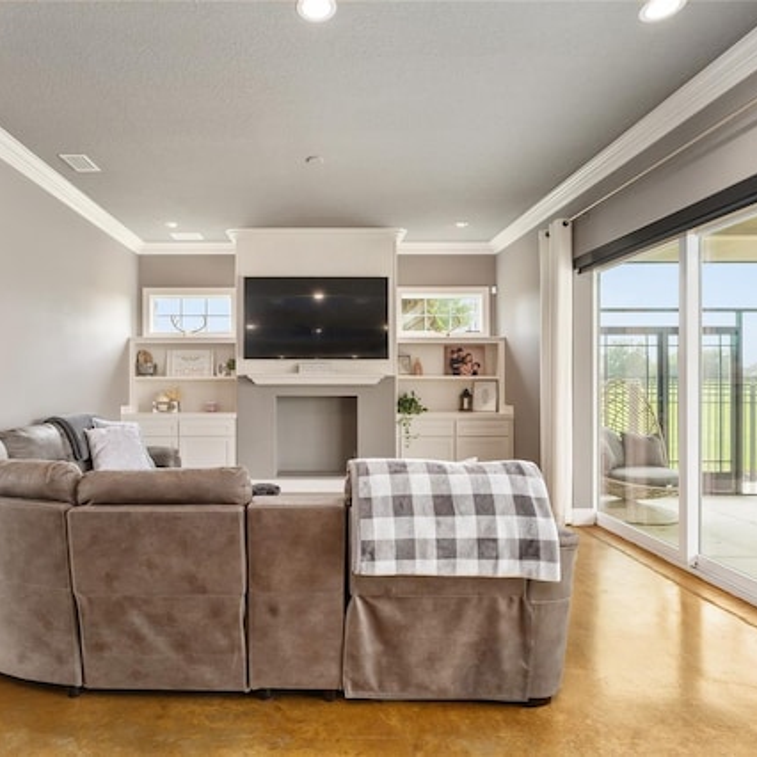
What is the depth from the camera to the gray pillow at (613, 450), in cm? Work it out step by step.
Edge pixels: (606, 427), (609, 473)
Actual size parallel to the image plane ≈ 37.4 cm
Apparent size = √((609 - 606)² + (473 - 427)²) = 46 px
Focal length ≈ 580 px
Distance = focal length · actual size / apparent size = 580 · 37.4 / 46 = 471.6 cm
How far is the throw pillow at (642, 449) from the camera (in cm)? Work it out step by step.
Edge pixels: (623, 450), (666, 450)
Actual size parallel to the image plane ≈ 31.5 cm
Apparent size = 666 - 623 = 43 px
Distance = focal length · actual size / apparent size = 580 · 31.5 / 43 = 424.9 cm
